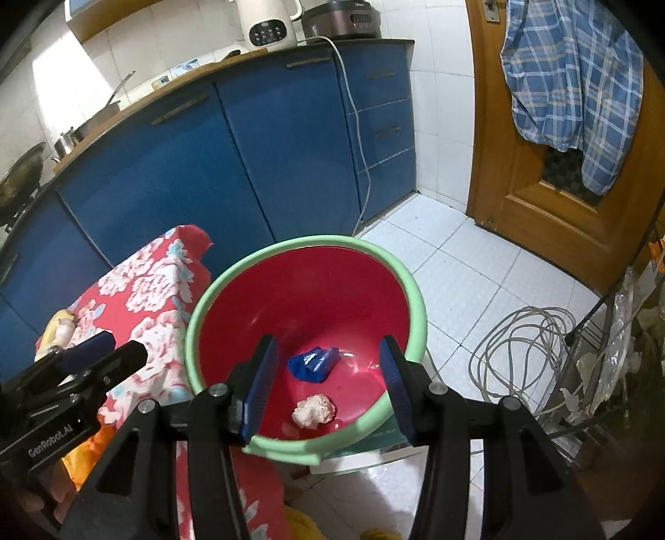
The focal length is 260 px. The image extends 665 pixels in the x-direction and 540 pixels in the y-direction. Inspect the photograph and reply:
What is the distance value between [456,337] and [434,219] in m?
0.577

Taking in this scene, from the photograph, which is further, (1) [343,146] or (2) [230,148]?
(1) [343,146]

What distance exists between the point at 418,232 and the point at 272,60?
85.5 centimetres

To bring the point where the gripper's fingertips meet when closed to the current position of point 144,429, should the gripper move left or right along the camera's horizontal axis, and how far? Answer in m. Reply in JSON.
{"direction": "left", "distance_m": 0.058}

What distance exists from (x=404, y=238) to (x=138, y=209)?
37.42 inches

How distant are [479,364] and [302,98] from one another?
3.034ft

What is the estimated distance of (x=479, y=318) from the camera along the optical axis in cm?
72.1

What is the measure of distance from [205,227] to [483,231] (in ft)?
3.478

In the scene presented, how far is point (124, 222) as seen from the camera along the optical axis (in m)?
0.470

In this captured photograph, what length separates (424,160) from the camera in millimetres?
1045

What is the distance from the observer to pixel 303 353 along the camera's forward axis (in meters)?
0.446

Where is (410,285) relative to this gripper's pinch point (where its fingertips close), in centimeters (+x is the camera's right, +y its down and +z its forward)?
(6.9, -2.7, 9.0)

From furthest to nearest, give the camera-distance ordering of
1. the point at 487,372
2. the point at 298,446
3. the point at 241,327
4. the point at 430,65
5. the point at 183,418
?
the point at 430,65 > the point at 487,372 > the point at 241,327 > the point at 298,446 > the point at 183,418

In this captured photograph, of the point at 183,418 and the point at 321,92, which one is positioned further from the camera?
the point at 321,92

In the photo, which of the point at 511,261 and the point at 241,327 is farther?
the point at 511,261

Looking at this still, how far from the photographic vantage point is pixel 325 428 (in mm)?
347

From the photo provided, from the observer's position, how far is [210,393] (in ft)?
0.234

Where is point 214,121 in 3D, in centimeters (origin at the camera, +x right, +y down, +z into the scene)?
(-28.6, -37.6, 49.7)

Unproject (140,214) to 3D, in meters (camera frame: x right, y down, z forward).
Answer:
(-0.472, -0.151, 0.492)

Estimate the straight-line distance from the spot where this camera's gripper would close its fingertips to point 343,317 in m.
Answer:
0.270

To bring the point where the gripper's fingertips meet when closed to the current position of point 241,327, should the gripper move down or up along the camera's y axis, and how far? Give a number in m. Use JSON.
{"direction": "down", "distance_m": 0.034}

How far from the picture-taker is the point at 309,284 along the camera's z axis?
0.352 meters

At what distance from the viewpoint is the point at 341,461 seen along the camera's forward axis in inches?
13.22

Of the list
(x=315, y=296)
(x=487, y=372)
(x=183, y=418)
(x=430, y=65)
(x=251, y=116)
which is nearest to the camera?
(x=183, y=418)

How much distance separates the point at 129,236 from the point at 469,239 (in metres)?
1.183

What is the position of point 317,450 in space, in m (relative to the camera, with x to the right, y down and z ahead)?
(-0.010, 0.135, 0.163)

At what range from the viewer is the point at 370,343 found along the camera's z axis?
41.0 centimetres
